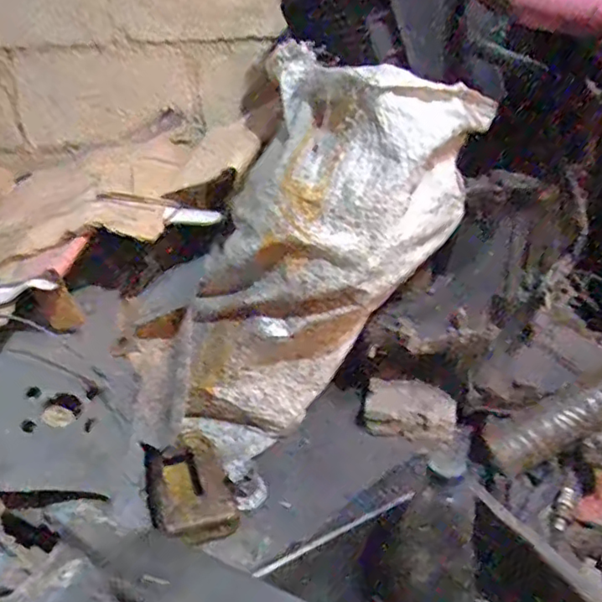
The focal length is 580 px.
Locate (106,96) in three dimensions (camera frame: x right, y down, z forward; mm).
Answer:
(-385, -407, 1157)

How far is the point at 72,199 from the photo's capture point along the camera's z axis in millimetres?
937

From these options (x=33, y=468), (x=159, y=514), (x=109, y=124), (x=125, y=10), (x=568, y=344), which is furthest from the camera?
(x=109, y=124)

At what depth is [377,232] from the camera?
2.529ft

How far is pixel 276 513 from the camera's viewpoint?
3.184ft

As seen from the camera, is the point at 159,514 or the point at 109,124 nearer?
the point at 159,514

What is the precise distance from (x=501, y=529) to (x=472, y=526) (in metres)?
0.028

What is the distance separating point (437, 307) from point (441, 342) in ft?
0.217

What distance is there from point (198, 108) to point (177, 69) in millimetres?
82

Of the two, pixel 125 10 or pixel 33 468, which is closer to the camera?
pixel 33 468

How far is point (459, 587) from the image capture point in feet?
1.851

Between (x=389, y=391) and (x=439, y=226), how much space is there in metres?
0.351

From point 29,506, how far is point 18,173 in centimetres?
80.3

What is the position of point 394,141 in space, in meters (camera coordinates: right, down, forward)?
(0.114, -0.195, 0.713)

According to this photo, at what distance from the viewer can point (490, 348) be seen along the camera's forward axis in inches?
39.74

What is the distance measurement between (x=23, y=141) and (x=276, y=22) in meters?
0.612

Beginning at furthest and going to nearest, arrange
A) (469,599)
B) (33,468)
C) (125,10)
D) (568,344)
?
(125,10)
(568,344)
(33,468)
(469,599)

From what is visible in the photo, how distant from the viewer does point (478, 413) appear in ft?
3.394

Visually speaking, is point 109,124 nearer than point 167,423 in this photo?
No

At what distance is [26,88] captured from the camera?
3.907 feet

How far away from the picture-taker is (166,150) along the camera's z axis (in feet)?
3.640

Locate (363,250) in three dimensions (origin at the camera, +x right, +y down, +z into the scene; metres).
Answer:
(0.084, -0.068, 0.783)

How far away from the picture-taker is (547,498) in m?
0.940
